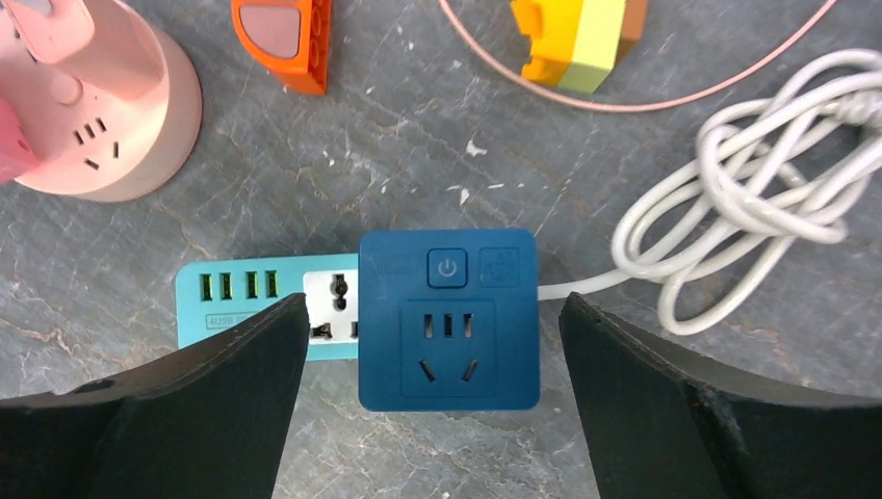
<question>Sweeping your eyes across this photo in one direction, from which side, right or left, should you start so that the teal socket strip located at (239, 296) is seen before the blue plug block located at (447, 317)?
Options: right | left</question>
<answer>left</answer>
<question>To move the view from the teal socket strip located at (239, 296) over to the blue plug block located at (447, 317), should the camera pan right or left?
Options: right | left</question>
<answer>right</answer>
